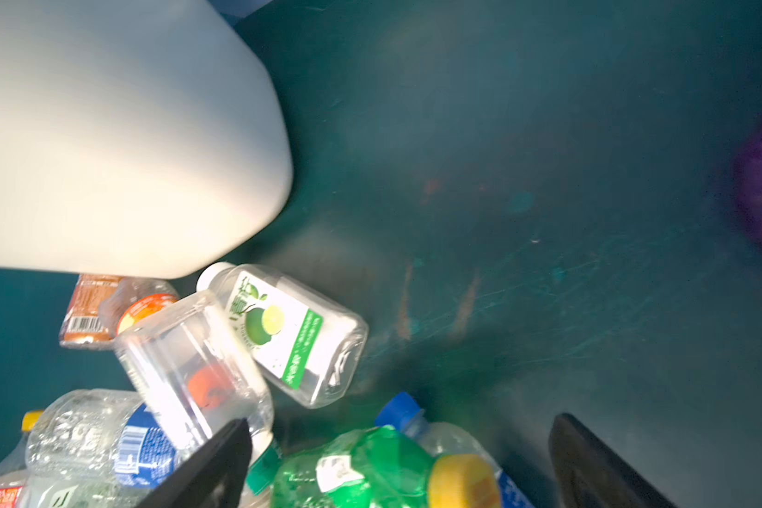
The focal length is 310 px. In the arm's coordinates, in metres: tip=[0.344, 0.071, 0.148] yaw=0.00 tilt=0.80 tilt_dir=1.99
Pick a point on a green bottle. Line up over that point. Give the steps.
Green bottle: pixel (367, 496)
Where the gripper would land: (466, 381)
Error right in the image ≈ -0.044 m
Error up in the image ≈ -0.048 m
Image right, in the arm's axes = (cos(yaw), sin(yaw)) = (cos(0.00), sin(0.00)) = (1.000, 0.000)
Image up, in the arm's axes = (-sin(yaw), cos(yaw)) = (0.000, 1.000)
Move = error right × image right + error up × image up = -0.044 × (1.000, 0.000) + (-0.048) × (0.000, 1.000) = (-0.044, -0.048) m
Target = tip + move = (0.344, 0.071) + (-0.044, -0.048) = (0.300, 0.023) m
Length of the move = √((-0.044)² + (-0.048)²) = 0.065 m
Lined up to begin with (within 0.02 m)? 0.065 ≥ 0.02, so no
